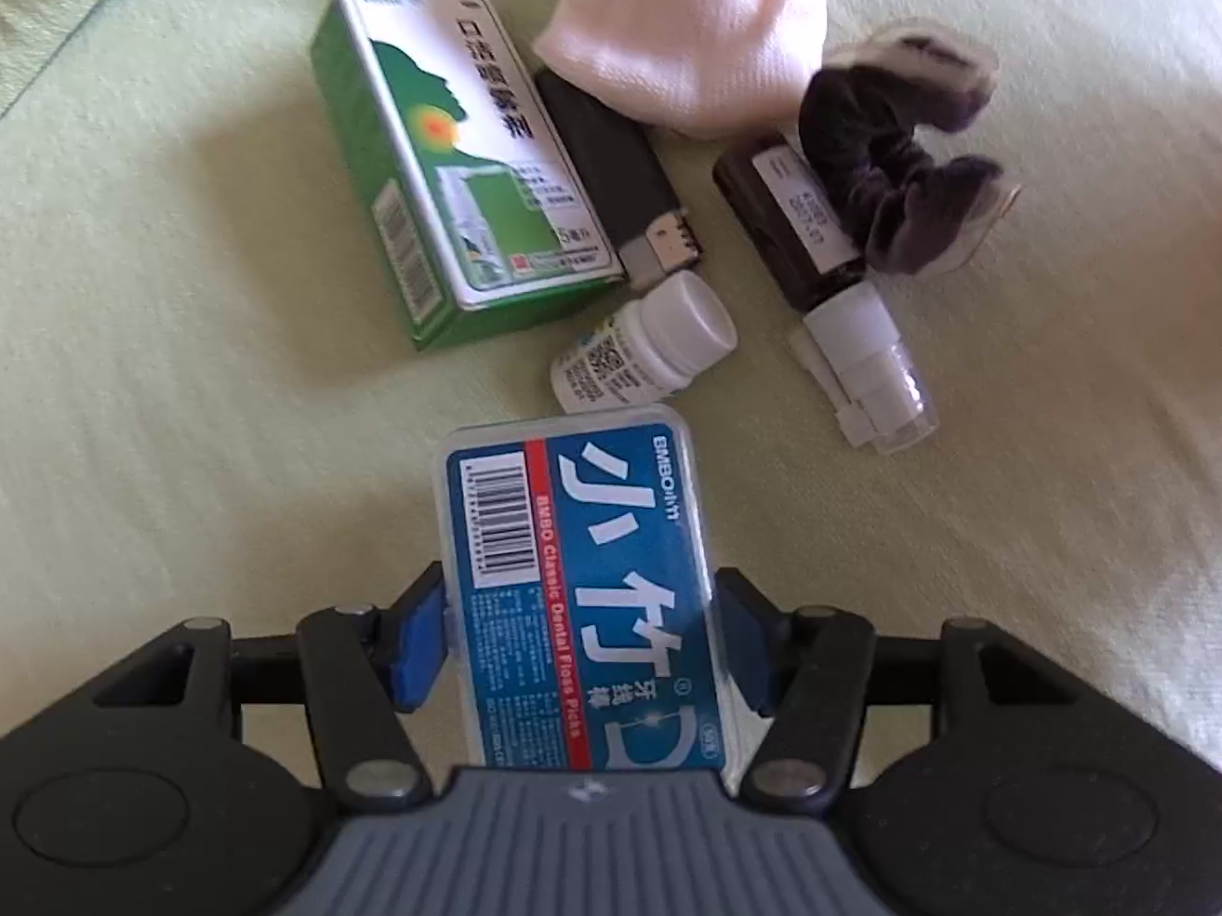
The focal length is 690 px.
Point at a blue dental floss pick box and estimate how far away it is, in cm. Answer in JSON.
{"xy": [588, 585], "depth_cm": 12.6}
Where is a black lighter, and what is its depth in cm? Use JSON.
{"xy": [620, 176], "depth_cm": 19.2}
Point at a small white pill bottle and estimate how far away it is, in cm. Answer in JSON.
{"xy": [644, 357], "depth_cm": 17.1}
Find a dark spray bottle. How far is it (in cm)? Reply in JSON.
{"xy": [830, 287], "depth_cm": 16.9}
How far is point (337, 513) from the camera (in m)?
0.184
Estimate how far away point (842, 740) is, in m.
0.067
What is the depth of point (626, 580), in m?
0.126
